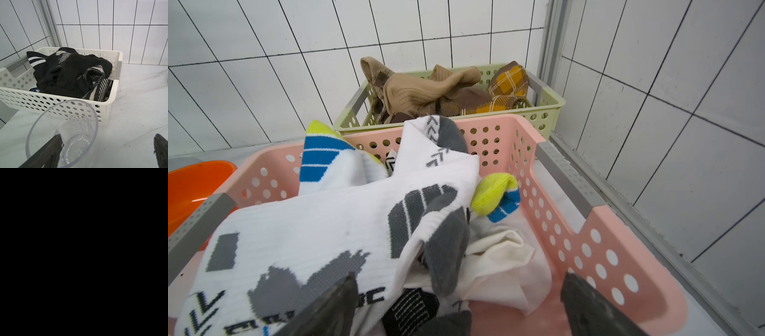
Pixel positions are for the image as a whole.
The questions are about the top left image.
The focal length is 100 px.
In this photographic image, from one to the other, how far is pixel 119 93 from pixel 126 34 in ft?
0.814

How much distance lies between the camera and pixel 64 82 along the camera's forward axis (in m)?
0.226

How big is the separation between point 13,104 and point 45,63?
12.5 cm

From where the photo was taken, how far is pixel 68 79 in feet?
0.764

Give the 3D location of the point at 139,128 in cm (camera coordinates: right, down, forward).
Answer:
(11.5, 8.7, 18.0)

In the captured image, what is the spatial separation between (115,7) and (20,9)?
1.008 feet

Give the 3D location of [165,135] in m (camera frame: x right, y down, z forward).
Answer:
(0.158, 0.095, 0.159)

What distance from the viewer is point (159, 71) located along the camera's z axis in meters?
0.304

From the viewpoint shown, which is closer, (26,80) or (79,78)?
(79,78)

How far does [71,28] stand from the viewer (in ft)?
1.400

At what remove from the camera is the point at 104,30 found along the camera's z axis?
0.384 metres

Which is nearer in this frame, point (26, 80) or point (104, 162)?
point (104, 162)

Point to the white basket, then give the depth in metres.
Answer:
(36,102), 0.228 metres

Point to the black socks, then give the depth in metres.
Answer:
(69, 72), 0.243 metres

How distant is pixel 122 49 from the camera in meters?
0.400

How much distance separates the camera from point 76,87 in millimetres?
235

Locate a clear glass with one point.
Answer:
[63,131]

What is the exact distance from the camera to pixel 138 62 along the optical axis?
399 mm

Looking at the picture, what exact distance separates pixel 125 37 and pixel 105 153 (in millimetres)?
382

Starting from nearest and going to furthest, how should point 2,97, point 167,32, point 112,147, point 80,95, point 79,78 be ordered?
point 112,147, point 80,95, point 79,78, point 2,97, point 167,32
